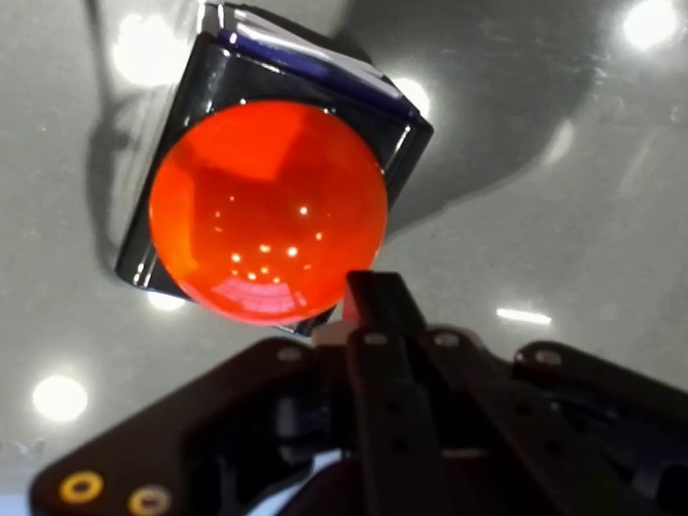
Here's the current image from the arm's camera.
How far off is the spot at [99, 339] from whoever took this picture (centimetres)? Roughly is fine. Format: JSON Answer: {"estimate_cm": 36}
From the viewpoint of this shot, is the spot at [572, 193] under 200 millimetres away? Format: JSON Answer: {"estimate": false}
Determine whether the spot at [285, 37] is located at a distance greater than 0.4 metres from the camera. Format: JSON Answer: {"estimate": false}
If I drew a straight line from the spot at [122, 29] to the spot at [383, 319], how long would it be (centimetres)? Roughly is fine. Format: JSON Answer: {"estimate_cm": 21}
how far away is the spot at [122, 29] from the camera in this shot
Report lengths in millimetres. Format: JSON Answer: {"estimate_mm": 271}
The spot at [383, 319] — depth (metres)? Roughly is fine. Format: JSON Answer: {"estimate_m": 0.14}
